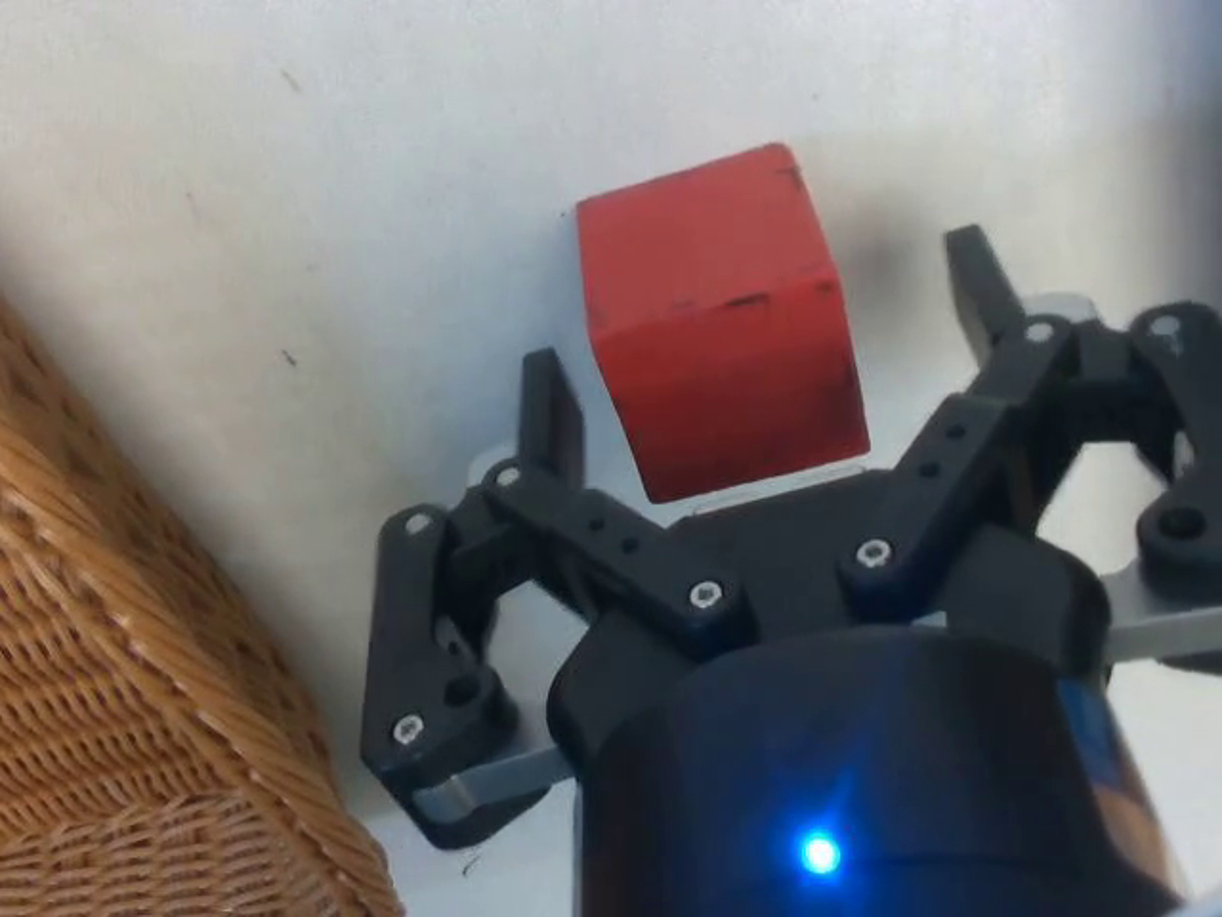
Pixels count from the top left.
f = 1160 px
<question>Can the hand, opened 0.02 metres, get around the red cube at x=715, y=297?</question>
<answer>no</answer>
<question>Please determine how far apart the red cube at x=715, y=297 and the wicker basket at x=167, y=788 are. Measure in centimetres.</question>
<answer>26.6 centimetres</answer>
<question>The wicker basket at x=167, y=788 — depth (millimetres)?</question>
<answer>378 millimetres</answer>
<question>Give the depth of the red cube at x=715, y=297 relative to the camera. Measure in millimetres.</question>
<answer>216 millimetres</answer>
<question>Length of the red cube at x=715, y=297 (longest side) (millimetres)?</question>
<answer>67 millimetres</answer>
